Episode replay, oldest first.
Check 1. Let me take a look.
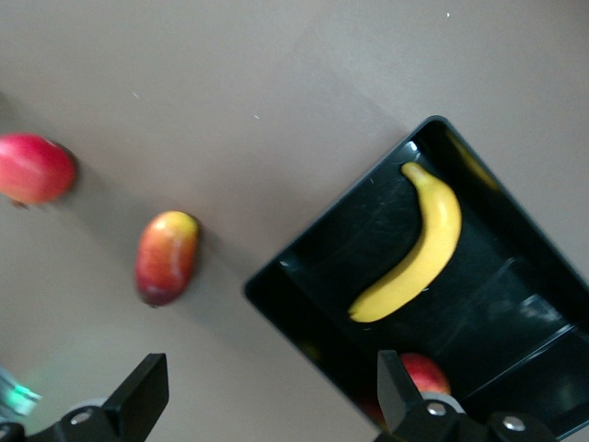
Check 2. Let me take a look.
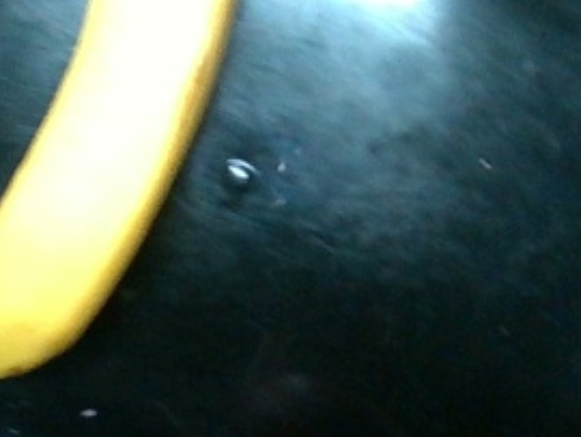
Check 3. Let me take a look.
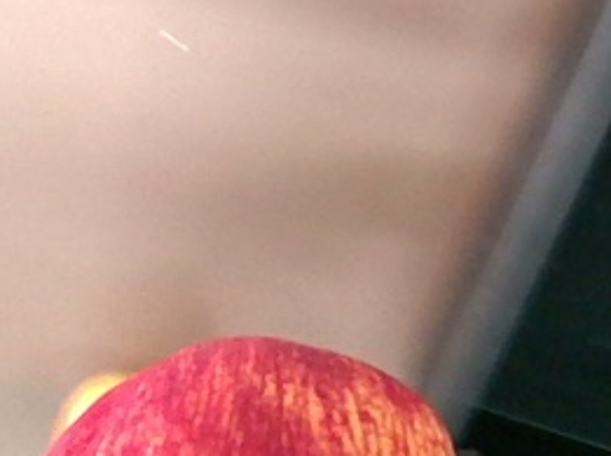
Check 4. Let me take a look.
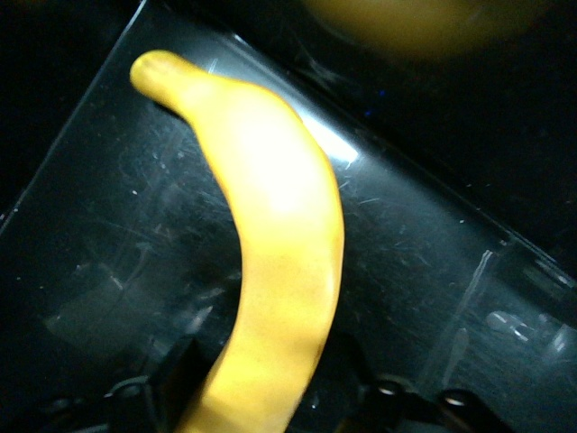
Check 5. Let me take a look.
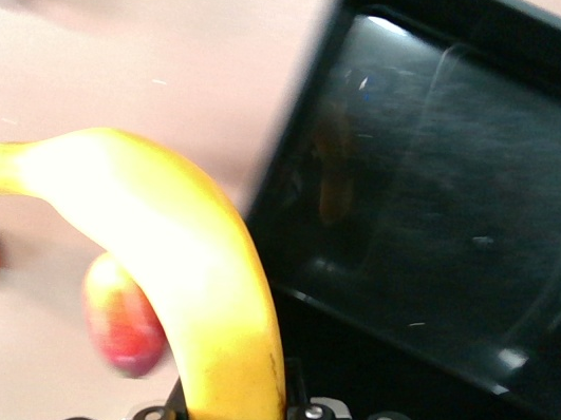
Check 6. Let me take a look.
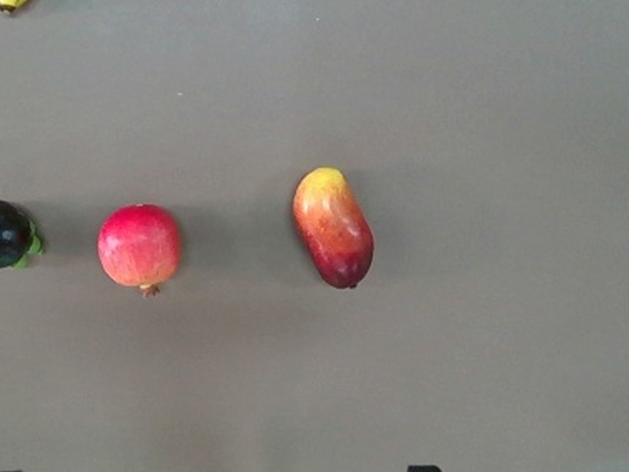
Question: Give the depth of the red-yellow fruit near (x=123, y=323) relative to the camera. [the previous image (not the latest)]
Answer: 33.4 cm.

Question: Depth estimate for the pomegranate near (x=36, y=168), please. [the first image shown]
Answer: 38.9 cm.

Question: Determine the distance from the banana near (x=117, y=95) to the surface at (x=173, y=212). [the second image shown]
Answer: 4.7 cm.

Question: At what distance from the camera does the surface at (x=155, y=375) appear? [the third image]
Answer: 12.9 cm.

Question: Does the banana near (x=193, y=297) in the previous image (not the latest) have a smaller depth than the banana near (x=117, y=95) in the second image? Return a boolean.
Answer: True

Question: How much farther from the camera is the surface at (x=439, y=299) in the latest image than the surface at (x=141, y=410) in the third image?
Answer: 58.4 cm.

